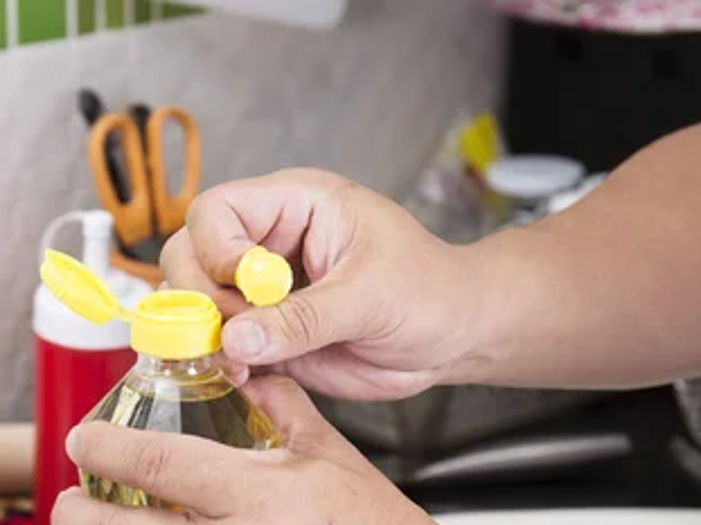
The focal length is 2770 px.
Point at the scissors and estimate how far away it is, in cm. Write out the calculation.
Pixel: (145, 179)
Endpoints: (149, 262), (152, 111)
Apparent span = √((152 - 149)² + (262 - 111)²) = 151 px
Actual span ≈ 8.6 cm
Depth = focal length × actual span / apparent span = 2770 × 8.6 / 151 = 157.8 cm
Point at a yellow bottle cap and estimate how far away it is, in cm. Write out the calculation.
Pixel: (147, 318)
Endpoints: (39, 271), (219, 343)
Apparent span = √((219 - 39)² + (343 - 271)²) = 194 px
Actual span ≈ 8.0 cm
Depth = focal length × actual span / apparent span = 2770 × 8.0 / 194 = 114.2 cm
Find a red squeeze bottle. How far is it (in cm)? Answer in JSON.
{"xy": [71, 368], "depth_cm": 146.9}
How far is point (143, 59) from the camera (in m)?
1.664
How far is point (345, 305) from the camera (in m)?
1.248
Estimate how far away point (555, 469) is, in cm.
162.6
